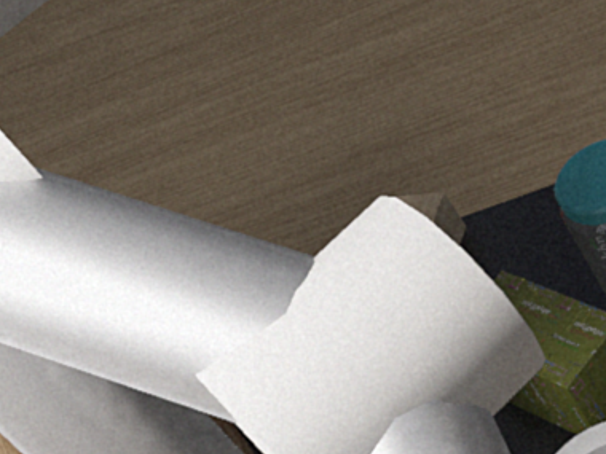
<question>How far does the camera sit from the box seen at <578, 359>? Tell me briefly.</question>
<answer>Looks like 1057 mm.</answer>
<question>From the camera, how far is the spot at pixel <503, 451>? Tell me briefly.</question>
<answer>Depth: 661 mm.</answer>
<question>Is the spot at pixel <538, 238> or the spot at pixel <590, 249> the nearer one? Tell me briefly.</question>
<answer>The spot at pixel <590, 249> is closer to the camera.</answer>
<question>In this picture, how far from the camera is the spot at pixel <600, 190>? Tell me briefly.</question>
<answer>About 1063 mm from the camera.</answer>
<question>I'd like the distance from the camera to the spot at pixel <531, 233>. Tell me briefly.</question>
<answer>Its depth is about 1271 mm.</answer>
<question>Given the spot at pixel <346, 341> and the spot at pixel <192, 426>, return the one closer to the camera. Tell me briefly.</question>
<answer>I'd say the spot at pixel <346, 341>.</answer>
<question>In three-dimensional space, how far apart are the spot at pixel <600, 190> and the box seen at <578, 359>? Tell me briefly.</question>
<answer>~116 mm</answer>
